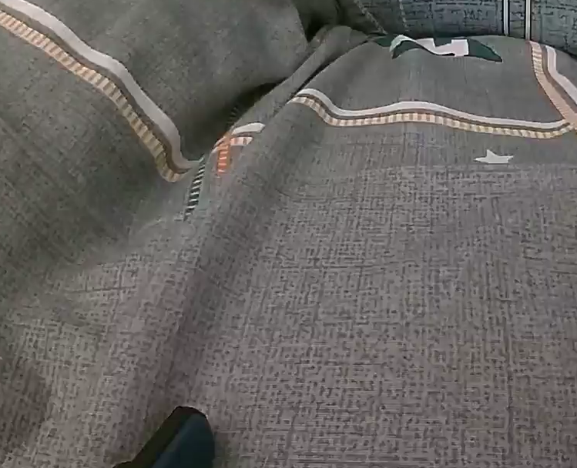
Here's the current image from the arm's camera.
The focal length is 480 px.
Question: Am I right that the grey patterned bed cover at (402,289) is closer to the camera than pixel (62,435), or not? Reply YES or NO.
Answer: NO

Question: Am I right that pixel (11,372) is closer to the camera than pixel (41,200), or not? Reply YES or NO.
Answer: YES

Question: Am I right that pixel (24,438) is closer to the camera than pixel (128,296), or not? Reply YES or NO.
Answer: YES

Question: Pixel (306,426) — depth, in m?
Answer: 0.110

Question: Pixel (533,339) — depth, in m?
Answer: 0.114

